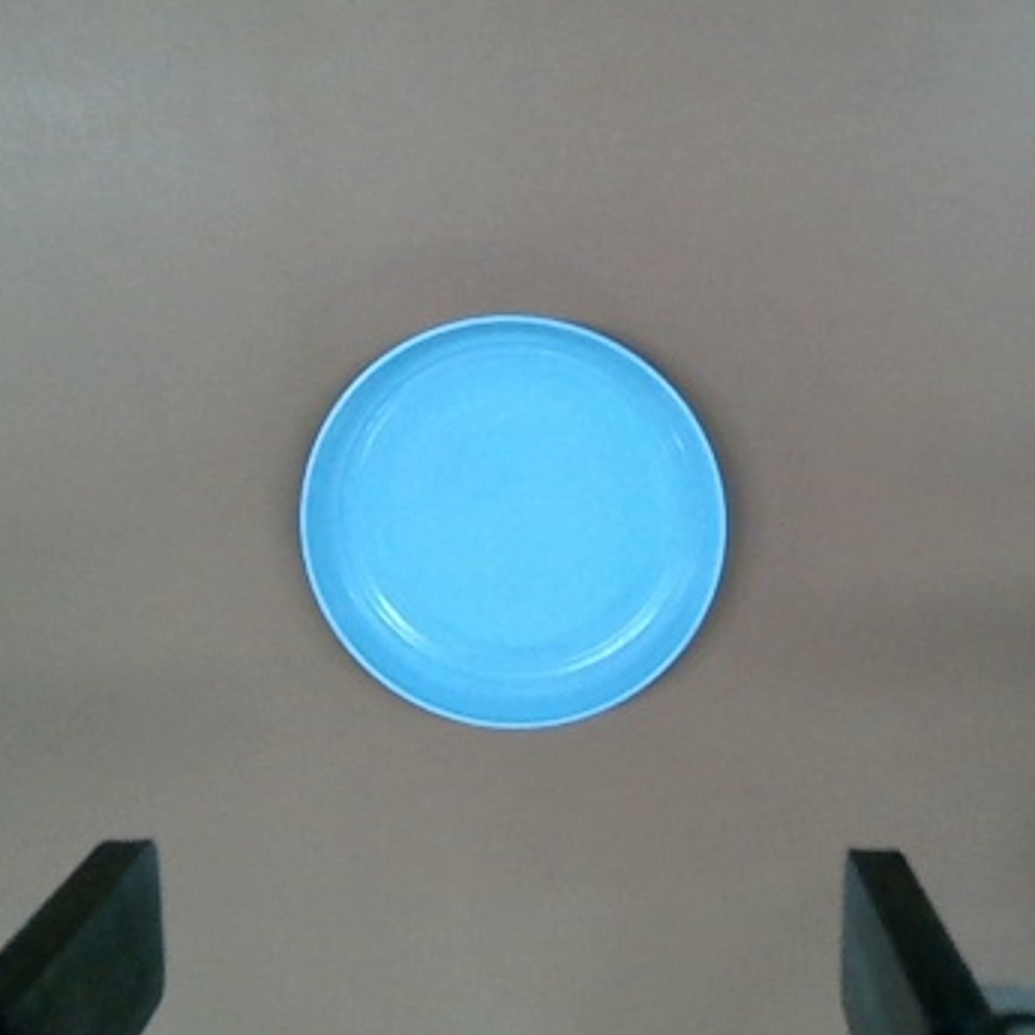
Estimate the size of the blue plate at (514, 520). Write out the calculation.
Physical size ≈ 20.2 cm
Edge pixels: (298, 522), (727, 522)
Apparent size = 727 - 298 = 429 px
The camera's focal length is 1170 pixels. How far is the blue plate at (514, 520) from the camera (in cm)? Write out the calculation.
Distance from the camera = focal length × physical size / apparent size = 1170 × 20.2 / 429 = 55.1 cm
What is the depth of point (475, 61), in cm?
52.6
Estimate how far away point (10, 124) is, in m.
0.535
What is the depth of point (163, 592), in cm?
57.6
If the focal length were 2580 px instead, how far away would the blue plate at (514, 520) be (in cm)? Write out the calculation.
Distance from the camera = focal length × physical size / apparent size = 2580 × 20.2 / 429 = 121.5 cm
